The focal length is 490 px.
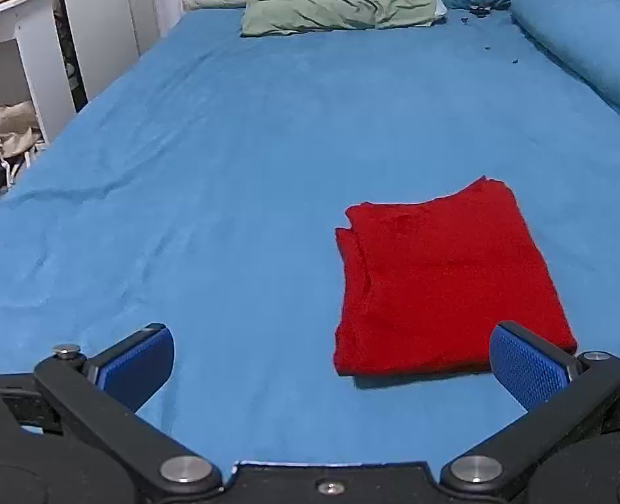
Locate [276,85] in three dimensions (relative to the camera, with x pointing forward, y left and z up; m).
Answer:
(1.072, 0.079, 0.379)

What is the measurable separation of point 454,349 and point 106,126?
82.4cm

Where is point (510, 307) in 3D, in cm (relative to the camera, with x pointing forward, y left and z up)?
(47.1, -20.5, -5.9)

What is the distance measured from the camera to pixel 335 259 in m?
0.58

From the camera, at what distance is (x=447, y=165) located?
73.3cm

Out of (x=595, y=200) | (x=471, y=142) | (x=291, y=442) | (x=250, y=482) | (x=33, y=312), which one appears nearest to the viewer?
(x=250, y=482)

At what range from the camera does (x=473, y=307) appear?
0.48 meters

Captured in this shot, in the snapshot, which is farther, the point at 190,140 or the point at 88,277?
the point at 190,140

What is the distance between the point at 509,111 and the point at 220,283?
0.67 m

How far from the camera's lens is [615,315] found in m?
0.46

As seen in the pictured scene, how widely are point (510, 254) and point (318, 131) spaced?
17.96 inches

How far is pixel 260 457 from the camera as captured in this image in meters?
0.39

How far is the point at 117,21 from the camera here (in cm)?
155.2

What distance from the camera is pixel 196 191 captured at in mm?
727

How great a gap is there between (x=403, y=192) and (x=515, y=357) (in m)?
0.58

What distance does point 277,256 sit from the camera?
0.60 meters

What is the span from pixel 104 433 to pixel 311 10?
1.57m

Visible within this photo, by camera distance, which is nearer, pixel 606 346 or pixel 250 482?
pixel 250 482

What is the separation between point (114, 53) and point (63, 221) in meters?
1.15

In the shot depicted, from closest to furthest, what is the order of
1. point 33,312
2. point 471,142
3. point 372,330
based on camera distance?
point 372,330, point 33,312, point 471,142

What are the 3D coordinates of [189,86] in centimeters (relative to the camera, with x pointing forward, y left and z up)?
(110.4, 29.3, 39.2)

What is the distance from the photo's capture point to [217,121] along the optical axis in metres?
0.93

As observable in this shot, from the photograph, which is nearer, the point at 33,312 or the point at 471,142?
the point at 33,312
